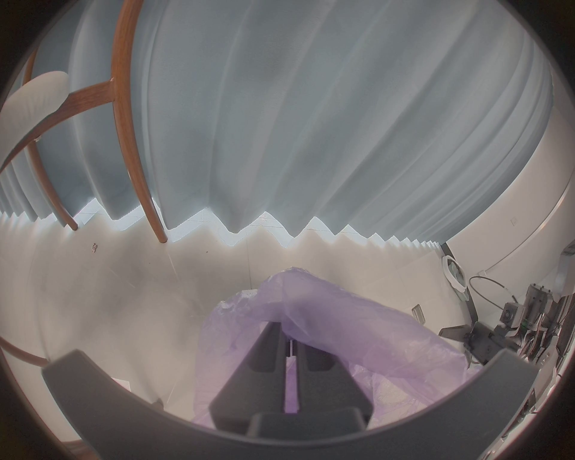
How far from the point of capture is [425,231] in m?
0.861

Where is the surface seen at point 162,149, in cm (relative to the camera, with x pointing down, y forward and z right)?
(-14.4, 21.1, -22.4)

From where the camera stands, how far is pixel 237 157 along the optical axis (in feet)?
0.937

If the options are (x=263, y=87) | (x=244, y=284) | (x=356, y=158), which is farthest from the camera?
(x=244, y=284)

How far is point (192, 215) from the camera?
41.7 centimetres

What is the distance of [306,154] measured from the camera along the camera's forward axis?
0.359 meters

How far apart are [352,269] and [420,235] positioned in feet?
2.494

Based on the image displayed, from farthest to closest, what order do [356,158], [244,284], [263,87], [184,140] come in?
1. [244,284]
2. [356,158]
3. [184,140]
4. [263,87]

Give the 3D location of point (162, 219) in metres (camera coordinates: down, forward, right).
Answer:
(-0.028, 0.347, -0.337)

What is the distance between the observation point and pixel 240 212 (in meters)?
0.378

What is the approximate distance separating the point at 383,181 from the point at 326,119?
0.278m

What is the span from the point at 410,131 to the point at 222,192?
0.537 meters

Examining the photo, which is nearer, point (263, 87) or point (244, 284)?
point (263, 87)

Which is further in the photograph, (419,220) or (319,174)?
(419,220)

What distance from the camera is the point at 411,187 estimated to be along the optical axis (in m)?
0.486

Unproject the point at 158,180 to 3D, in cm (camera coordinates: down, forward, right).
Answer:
(-10.1, 24.9, -25.9)

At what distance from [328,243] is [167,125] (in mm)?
628

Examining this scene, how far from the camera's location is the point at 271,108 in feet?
0.658

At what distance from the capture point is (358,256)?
0.666 m

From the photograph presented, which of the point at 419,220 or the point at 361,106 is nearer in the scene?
the point at 361,106

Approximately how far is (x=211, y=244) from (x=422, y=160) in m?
0.736

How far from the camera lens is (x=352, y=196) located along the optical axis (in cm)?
51.7
